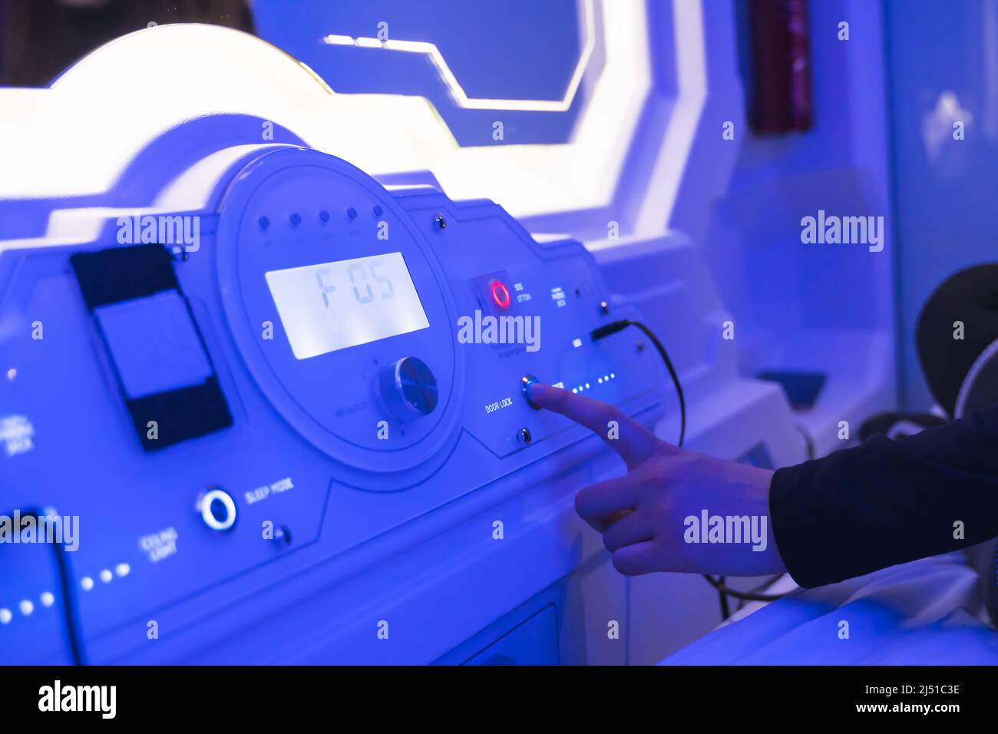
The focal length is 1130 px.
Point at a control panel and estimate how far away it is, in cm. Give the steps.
Location: (279, 405)
Edges: (0, 504), (604, 289)
Size in the image = sqrt((604 - 0)^2 + (504 - 289)^2) = 641 px
Real size ≈ 41.5 cm
Distance = focal length * real size / size in the image = 1130 * 41.5 / 641 = 73.2 cm
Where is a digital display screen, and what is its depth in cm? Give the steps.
Location: (345, 302)
Edges: (278, 311), (418, 296)
Size in the image = sqrt((418 - 278)^2 + (311 - 296)^2) = 141 px
Real size ≈ 9.8 cm
Distance = focal length * real size / size in the image = 1130 * 9.8 / 141 = 78.5 cm
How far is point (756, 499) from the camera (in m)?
0.788
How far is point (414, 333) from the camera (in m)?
0.817
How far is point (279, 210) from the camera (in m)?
0.768
